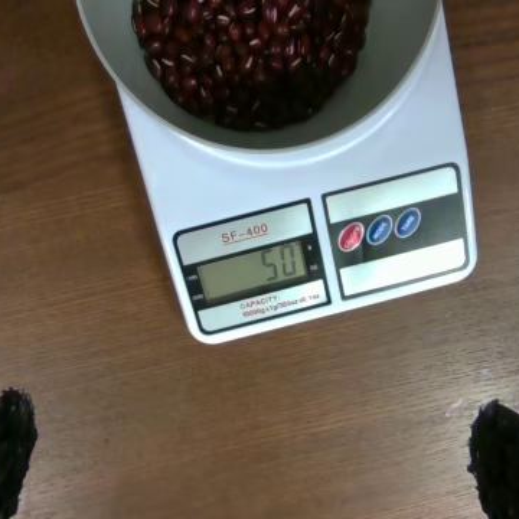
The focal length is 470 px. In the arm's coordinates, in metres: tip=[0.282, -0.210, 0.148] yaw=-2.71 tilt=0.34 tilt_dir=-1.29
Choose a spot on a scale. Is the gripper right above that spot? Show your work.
Scale: pixel (316, 231)
Spot straight below the gripper: (244, 294)
Error right in the image ≈ 0.034 m
Error up in the image ≈ 0.032 m
Image right, in the arm's axes = (cos(yaw), sin(yaw)) = (cos(-2.71), sin(-2.71)) = (-0.908, -0.418)
Image up, in the arm's axes = (-sin(yaw), cos(yaw)) = (0.418, -0.908)
Move = error right · image right + error up · image up = 0.034 · (-0.908, -0.418) + 0.032 · (0.418, -0.908) = (-0.017, -0.043) m
New position = tip + move = (0.282, -0.210) + (-0.017, -0.043) = (0.265, -0.253) m
Length of the move = √((-0.017)² + (-0.043)²) = 0.046 m
Lined up (within 0.02 m)? 0.046 ≥ 0.02, so no
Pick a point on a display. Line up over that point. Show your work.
Display: pixel (271, 265)
Spot straight below the gripper: (244, 294)
Error right in the image ≈ 0.013 m
Error up in the image ≈ 0.014 m
Image right, in the arm's axes = (cos(yaw), sin(yaw)) = (cos(-2.71), sin(-2.71)) = (-0.908, -0.418)
Image up, in the arm's axes = (-sin(yaw), cos(yaw)) = (0.418, -0.908)
Move = error right · image right + error up · image up = 0.013 · (-0.908, -0.418) + 0.014 · (0.418, -0.908) = (-0.006, -0.018) m
New position = tip + move = (0.282, -0.210) + (-0.006, -0.018) = (0.276, -0.228) m
Length of the move = √((-0.006)² + (-0.018)²) = 0.019 m
Lined up to begin with (within 0.02 m)? 0.019 < 0.02, so yes
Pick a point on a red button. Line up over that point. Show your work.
Red button: pixel (352, 235)
Spot straight below the gripper: (244, 294)
Error right in the image ≈ 0.052 m
Error up in the image ≈ 0.030 m
Image right, in the arm's axes = (cos(yaw), sin(yaw)) = (cos(-2.71), sin(-2.71)) = (-0.908, -0.418)
Image up, in the arm's axes = (-sin(yaw), cos(yaw)) = (0.418, -0.908)
Move = error right · image right + error up · image up = 0.052 · (-0.908, -0.418) + 0.030 · (0.418, -0.908) = (-0.035, -0.049) m
New position = tip + move = (0.282, -0.210) + (-0.035, -0.049) = (0.247, -0.259) m
Length of the move = √((-0.035)² + (-0.049)²) = 0.060 m
Lined up to begin with (within 0.02 m)? 0.060 ≥ 0.02, so no
